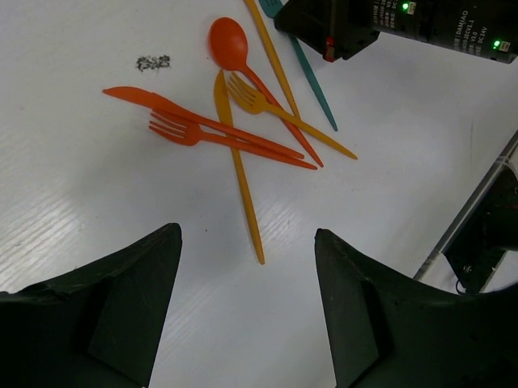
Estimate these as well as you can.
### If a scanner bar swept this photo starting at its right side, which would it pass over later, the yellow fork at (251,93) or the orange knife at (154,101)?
the orange knife

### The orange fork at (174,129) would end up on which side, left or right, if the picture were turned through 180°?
right

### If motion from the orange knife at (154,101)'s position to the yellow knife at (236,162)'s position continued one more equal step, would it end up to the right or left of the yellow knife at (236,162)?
right

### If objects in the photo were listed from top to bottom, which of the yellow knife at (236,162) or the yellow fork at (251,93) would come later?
the yellow knife

